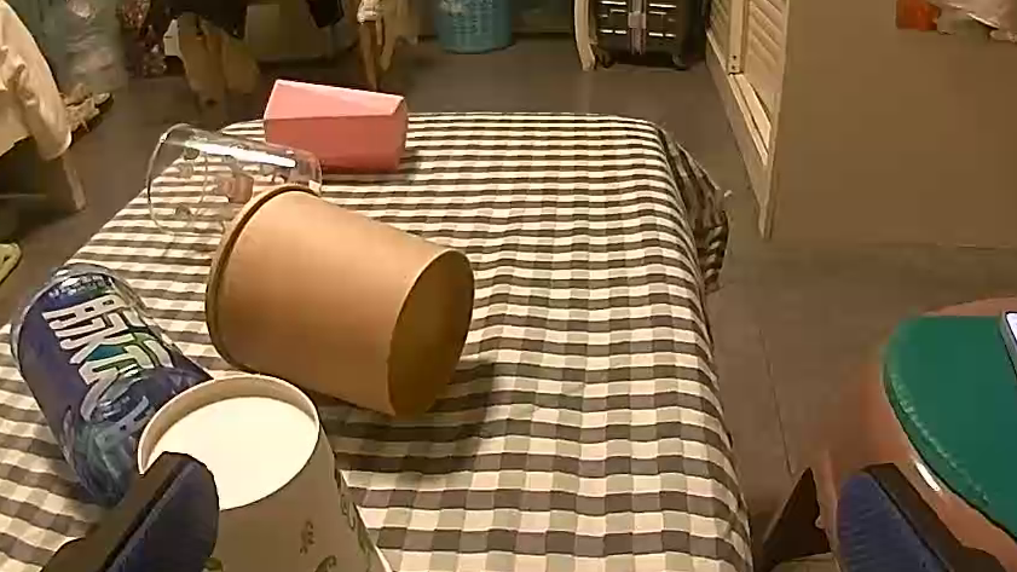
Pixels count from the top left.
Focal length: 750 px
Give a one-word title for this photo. Containers
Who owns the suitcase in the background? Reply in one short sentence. I can't tell from the photo who owns it.
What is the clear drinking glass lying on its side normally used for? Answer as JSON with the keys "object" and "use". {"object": "drinking glass", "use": "holding drinks"}
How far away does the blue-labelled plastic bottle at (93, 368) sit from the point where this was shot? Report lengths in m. 0.232
